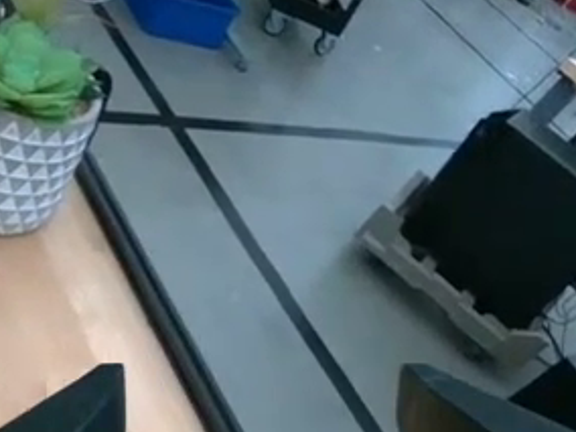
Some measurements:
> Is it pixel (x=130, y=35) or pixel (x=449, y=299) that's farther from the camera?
pixel (x=130, y=35)
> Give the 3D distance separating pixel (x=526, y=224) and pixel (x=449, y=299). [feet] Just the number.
1.1
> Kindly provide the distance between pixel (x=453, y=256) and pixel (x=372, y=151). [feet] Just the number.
3.1
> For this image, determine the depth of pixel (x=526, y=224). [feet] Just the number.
7.3
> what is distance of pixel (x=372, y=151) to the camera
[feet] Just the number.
10.5
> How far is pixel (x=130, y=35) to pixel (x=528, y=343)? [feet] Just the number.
6.5
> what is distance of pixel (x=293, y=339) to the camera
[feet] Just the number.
6.4
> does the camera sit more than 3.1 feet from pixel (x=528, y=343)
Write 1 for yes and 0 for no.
1
